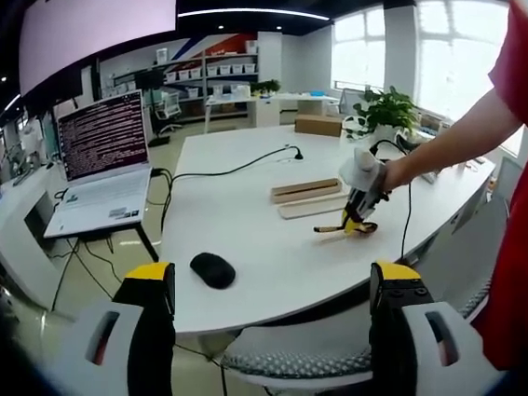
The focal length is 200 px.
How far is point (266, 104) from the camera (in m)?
2.893
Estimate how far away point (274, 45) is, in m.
4.351
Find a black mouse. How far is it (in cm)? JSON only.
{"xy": [210, 267], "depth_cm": 33.9}
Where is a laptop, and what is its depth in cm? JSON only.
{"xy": [122, 171], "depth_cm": 48.8}
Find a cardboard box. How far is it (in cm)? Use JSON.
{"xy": [315, 125], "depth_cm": 118.2}
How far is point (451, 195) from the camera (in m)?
0.601
